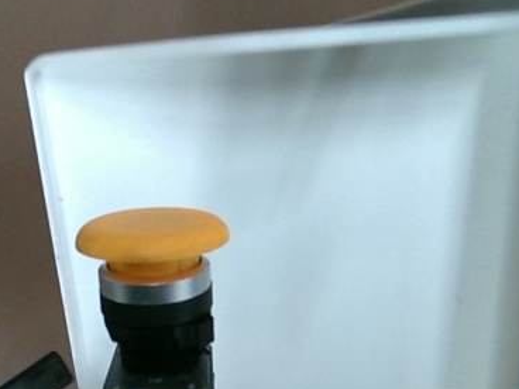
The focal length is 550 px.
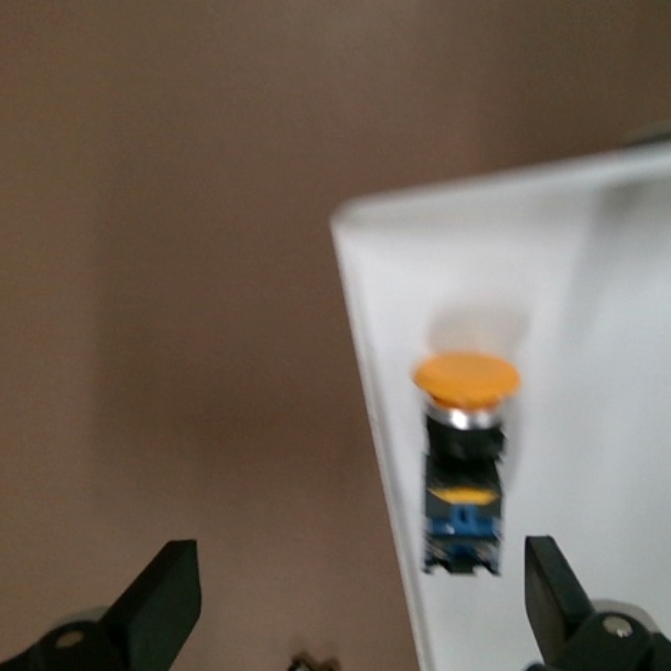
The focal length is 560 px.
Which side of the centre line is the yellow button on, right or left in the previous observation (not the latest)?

left

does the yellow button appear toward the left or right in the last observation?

right

